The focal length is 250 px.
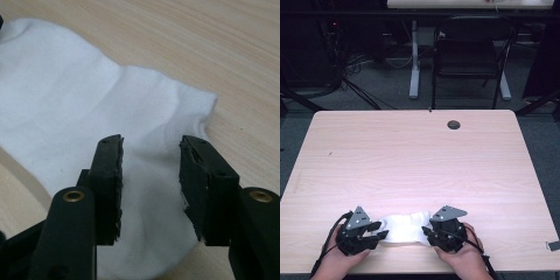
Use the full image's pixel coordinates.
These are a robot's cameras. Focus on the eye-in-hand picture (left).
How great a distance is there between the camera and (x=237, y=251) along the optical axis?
0.07 meters

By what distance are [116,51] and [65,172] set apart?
0.09 meters

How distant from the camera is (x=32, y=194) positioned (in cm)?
12.3

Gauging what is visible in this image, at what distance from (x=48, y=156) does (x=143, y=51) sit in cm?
9.3

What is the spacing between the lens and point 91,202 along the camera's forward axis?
6.5 centimetres

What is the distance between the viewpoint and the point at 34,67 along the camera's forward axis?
0.509 feet

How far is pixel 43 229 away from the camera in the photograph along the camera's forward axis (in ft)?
0.18

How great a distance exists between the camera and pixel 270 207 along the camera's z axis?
0.209ft

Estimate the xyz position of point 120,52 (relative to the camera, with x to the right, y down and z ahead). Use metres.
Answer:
(-0.013, -0.057, 0.166)

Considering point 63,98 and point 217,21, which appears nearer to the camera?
point 63,98

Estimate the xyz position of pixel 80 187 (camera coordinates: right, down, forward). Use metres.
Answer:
(-0.017, 0.013, 0.070)

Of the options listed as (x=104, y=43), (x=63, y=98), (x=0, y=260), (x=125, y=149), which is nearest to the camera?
(x=0, y=260)

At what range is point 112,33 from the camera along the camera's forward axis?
0.18 metres

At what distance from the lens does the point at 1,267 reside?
53 millimetres

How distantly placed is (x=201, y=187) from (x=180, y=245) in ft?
0.10

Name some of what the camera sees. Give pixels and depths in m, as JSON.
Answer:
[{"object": "sock", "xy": [57, 99], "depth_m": 0.147}]

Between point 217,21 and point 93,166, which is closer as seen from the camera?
point 93,166

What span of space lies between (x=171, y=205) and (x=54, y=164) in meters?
0.06
